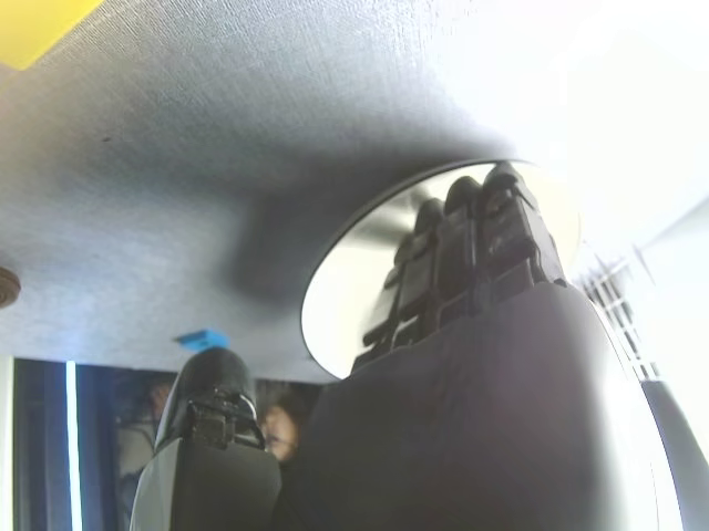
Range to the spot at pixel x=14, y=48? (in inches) 2.5 inches
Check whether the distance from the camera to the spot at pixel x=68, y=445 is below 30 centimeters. Nope
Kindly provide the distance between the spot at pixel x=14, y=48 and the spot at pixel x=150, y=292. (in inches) 6.6 inches
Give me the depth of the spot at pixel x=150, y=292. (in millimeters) 210 millimeters
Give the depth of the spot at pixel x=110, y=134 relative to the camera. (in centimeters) 10.7 centimeters
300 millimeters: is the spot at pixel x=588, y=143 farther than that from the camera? Nope
